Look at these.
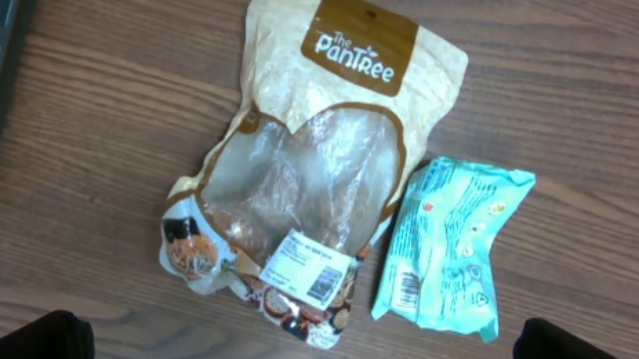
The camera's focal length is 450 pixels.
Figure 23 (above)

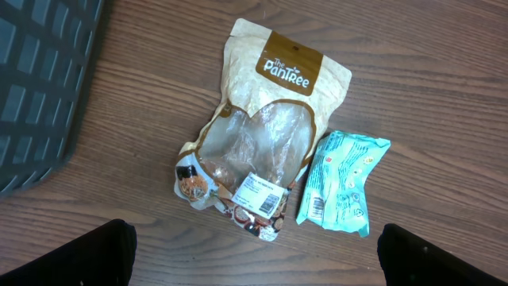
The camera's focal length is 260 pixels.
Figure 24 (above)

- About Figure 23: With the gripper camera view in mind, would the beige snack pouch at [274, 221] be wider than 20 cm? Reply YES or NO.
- NO
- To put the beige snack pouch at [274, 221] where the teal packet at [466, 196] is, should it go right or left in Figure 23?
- Right
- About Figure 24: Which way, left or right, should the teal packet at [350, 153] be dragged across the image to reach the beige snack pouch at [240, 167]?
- Left
